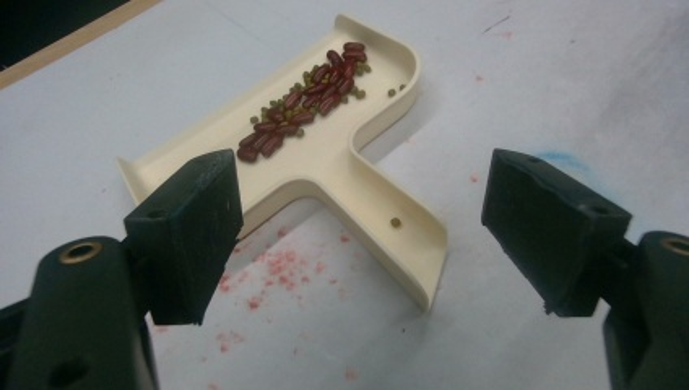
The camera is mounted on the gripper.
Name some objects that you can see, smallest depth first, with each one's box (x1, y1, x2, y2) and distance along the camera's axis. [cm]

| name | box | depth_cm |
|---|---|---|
| cream plastic tray | [119, 15, 447, 310] | 19.6 |
| red bean | [237, 146, 258, 162] | 20.7 |
| red bean | [260, 135, 283, 158] | 20.9 |
| red bean | [275, 124, 299, 135] | 21.2 |
| red bean | [289, 110, 314, 127] | 21.4 |
| red bean | [254, 122, 276, 133] | 21.6 |
| red bean | [318, 94, 341, 117] | 21.7 |
| red bean | [266, 107, 286, 124] | 22.0 |
| red bean | [284, 91, 302, 109] | 22.4 |
| red bean | [343, 60, 356, 78] | 22.9 |
| red bean | [343, 50, 367, 62] | 23.3 |

